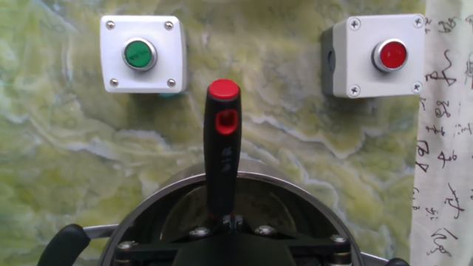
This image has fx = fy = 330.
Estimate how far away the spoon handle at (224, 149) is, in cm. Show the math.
True size ≈ 2.3 cm
Opposite edges: (204, 149), (239, 149)
Size in pixels = 239 − 204 = 35 px
Depth = focal length × true size ÷ size in pixels = 330 × 2.3 ÷ 35 = 21.7 cm
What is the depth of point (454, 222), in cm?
42.1
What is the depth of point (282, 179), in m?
0.265
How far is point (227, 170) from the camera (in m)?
0.226
